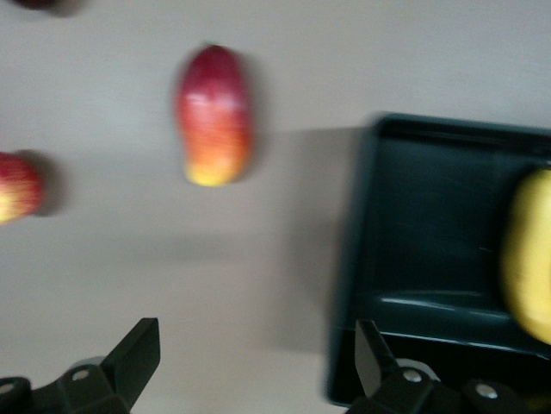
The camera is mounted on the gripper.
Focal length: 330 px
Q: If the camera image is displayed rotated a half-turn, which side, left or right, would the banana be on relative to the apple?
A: Left
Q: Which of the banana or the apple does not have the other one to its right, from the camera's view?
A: The banana
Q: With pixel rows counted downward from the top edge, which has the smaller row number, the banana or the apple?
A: The apple
